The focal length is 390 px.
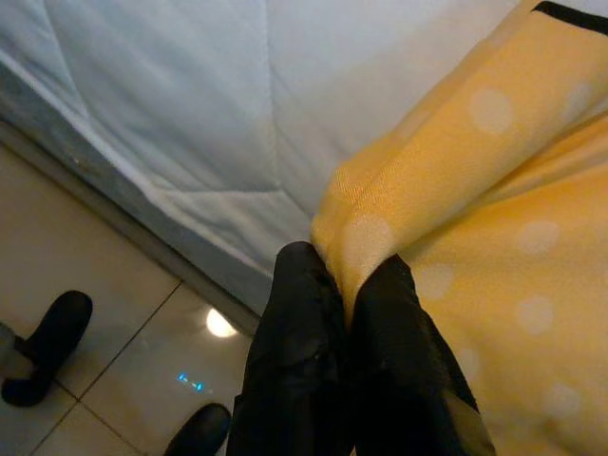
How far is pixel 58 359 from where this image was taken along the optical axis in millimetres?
642

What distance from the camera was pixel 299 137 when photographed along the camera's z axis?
0.167 metres

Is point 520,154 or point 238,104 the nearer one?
point 520,154

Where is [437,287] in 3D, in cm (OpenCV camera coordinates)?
(3.5, 1.5, 10.0)

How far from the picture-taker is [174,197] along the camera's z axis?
0.744 feet

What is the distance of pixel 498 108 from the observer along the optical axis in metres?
0.075

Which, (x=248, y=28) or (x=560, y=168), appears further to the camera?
(x=248, y=28)

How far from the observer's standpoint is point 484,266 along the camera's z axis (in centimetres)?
9.7

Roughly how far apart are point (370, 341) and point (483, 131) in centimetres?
4.6

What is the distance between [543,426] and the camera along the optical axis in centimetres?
10.4

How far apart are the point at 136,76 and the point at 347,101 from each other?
104mm

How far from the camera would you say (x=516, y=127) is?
76mm

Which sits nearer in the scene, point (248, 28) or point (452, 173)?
point (452, 173)

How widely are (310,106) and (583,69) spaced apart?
4.02 inches

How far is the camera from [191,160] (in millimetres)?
199

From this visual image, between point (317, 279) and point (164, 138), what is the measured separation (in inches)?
6.24

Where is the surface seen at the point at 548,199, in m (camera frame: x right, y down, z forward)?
(0.061, -0.007, 0.096)
